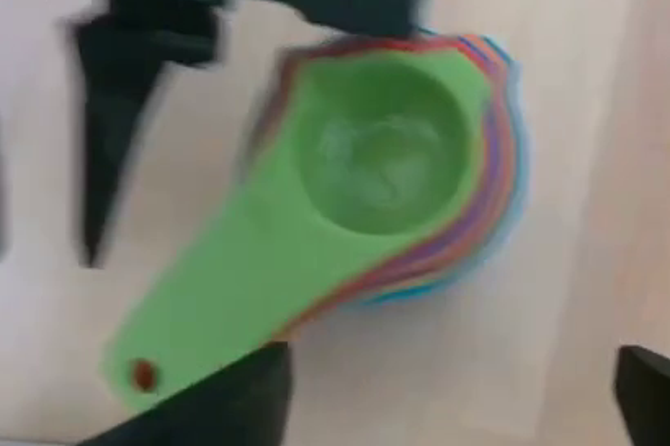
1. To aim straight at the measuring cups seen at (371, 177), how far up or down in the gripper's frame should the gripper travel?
up by 2.8 cm
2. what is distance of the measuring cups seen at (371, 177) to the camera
15.6 cm
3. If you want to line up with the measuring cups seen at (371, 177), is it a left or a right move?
left
